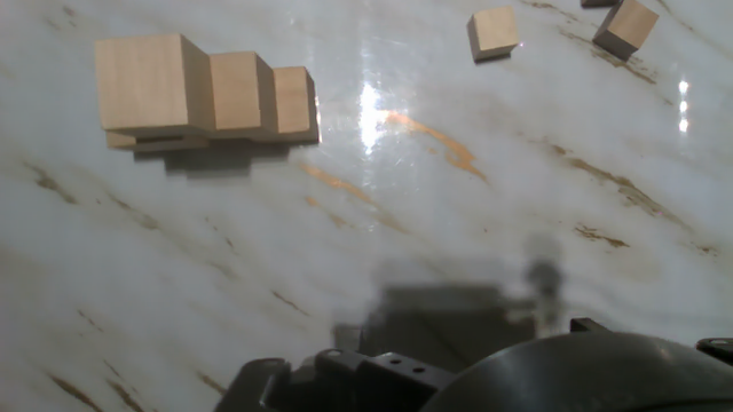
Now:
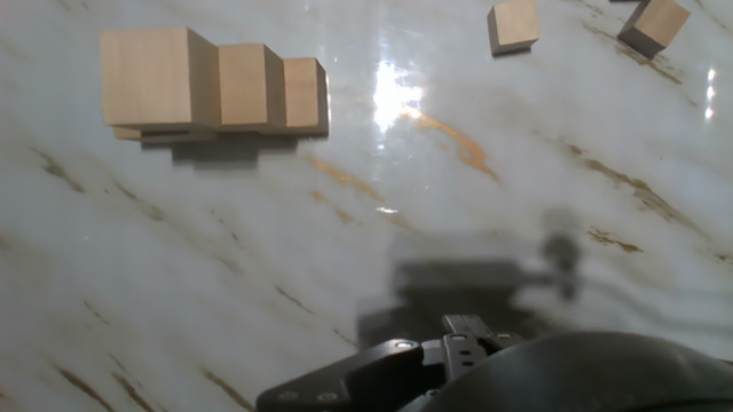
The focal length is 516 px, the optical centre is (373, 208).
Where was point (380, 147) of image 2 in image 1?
[370, 152]
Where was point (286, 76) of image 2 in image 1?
[277, 84]
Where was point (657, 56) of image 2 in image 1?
[632, 58]
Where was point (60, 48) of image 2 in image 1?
[53, 64]
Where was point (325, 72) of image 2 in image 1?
[314, 82]
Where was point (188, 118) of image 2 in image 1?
[185, 121]
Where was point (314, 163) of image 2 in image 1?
[306, 169]
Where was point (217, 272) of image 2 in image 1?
[211, 280]
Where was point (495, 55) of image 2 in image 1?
[477, 61]
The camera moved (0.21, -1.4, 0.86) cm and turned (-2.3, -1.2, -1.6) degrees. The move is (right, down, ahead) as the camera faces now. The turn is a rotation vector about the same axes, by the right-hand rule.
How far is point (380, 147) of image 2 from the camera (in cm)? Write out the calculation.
In image 1: (370, 152)
Lens distortion: small
With the camera's turn undone = (370, 152) rotated by (2.3, 1.2, 1.6) degrees = (383, 131)
Parallax in y = 131 - 147 = -16 px
Pixels from centre = 131 - 208 = -77 px
Depth = (focal length * move down - pixels from centre * move ahead) / parallax = (516 * (-1.4) - (-77) * 0.86) / (-16) = (-722.4 - (-66.22)) / (-16) = -656.18 / (-16) = 41.0 cm
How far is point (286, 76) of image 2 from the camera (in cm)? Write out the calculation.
In image 1: (277, 84)
Lens distortion: small
With the camera's turn undone = (277, 84) rotated by (2.3, 1.2, 1.6) degrees = (291, 60)
Parallax in y = 60 - 76 = -16 px
Pixels from centre = 60 - 208 = -148 px
Depth = (focal length * move down - pixels from centre * move ahead) / parallax = (516 * (-1.4) - (-148) * 0.86) / (-16) = (-722.4 - (-127.28)) / (-16) = -595.12 / (-16) = 37.2 cm
